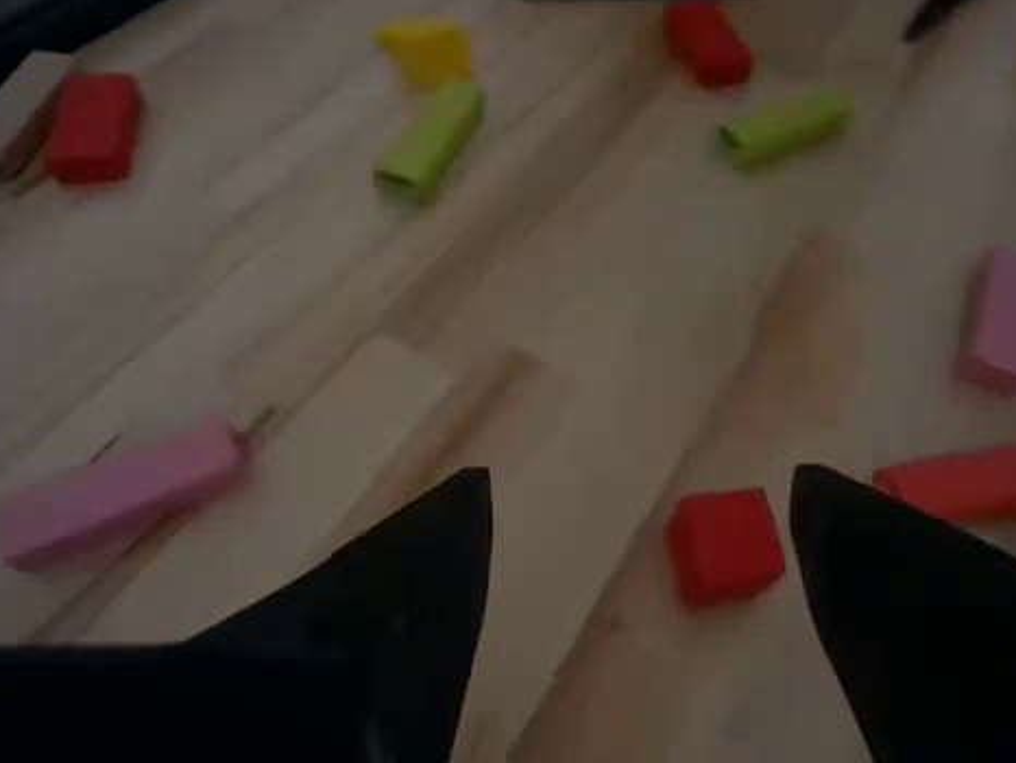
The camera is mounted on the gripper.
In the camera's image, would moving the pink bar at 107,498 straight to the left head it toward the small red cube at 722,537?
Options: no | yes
no

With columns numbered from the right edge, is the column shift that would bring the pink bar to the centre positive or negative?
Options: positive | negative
negative

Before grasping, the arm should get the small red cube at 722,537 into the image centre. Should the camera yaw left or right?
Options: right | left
right

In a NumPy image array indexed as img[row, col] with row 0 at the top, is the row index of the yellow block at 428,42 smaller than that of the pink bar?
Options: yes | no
yes

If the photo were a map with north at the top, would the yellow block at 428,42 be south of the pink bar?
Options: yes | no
no

